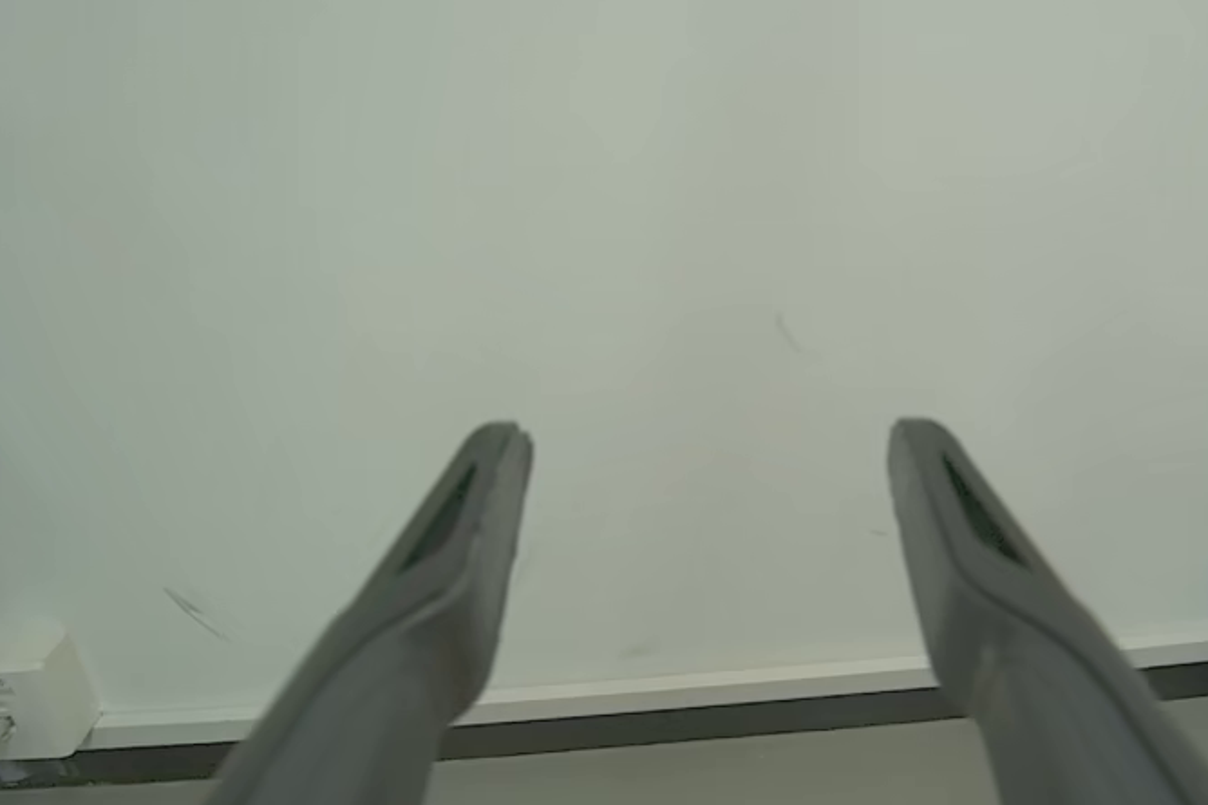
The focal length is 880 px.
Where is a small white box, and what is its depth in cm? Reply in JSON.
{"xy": [6, 675], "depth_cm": 64.9}
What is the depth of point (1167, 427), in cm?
66.5
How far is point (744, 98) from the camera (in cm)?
55.3
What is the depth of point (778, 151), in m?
0.567
